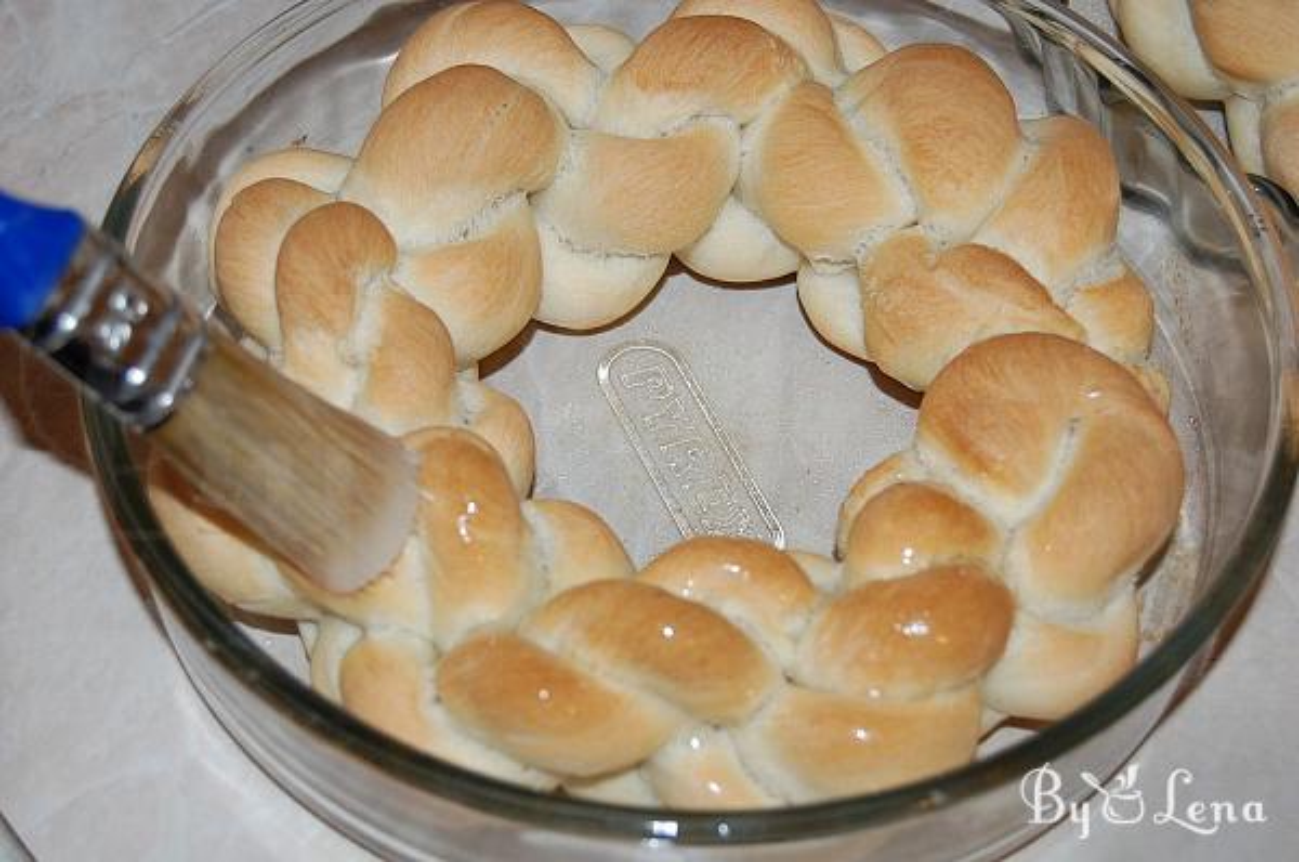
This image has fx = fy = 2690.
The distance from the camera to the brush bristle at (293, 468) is 533 mm.
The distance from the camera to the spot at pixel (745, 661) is 556 mm.
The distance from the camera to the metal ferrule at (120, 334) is 478 mm.
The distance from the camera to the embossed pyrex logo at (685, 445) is 657 mm.
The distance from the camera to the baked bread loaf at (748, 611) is 569 mm.
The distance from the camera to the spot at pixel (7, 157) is 713 mm.
